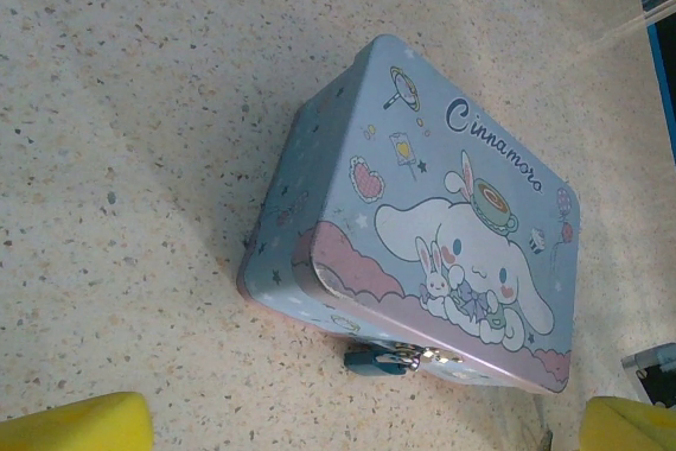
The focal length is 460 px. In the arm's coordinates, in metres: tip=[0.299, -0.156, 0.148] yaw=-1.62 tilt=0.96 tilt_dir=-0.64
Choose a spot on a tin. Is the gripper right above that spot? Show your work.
Tin: at (453, 237)
Where the gripper would land: (166, 394)
Error right in the picture ≈ 0.099 m
Error up in the picture ≈ 0.071 m
Picture right, in the arm's axes = (cos(yaw), sin(yaw)) = (cos(-1.62), sin(-1.62)) = (-0.049, -0.999)
Picture up, in the arm's axes = (-sin(yaw), cos(yaw)) = (0.999, -0.049)
Move = error right × picture right + error up × picture up = 0.099 × (-0.049, -0.999) + 0.071 × (0.999, -0.049) = (0.066, -0.102) m
New position = tip + move = (0.299, -0.156) + (0.066, -0.102) = (0.365, -0.258) m
Length of the move = √(0.066² + (-0.102)²) = 0.121 m
Lined up (within 0.02 m)? 0.121 ≥ 0.02, so no
